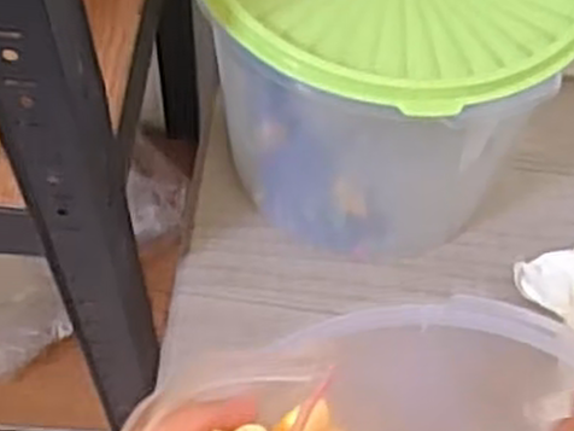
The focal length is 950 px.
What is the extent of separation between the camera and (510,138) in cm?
63.1

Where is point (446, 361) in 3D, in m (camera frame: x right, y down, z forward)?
(0.087, 0.078, 0.513)

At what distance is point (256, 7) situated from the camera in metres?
0.440

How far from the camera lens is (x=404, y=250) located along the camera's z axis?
58.4 centimetres

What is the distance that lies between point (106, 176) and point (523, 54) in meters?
0.218

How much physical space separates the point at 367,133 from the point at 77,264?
20.6 centimetres

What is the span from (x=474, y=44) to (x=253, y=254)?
0.206m

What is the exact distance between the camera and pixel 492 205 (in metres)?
0.605

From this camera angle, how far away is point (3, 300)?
0.812m

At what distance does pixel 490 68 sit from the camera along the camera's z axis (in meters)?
0.426

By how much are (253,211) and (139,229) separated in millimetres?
294

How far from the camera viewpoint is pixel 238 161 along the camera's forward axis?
0.592m

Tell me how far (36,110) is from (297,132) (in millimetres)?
225

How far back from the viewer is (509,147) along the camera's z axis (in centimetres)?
62.8

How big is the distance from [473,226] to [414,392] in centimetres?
13.1

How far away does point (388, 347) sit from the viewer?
1.697ft

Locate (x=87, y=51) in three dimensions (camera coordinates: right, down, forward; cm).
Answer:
(-8.7, -7.3, 42.2)

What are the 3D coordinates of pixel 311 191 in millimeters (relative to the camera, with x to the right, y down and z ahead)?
(16, -15, 589)
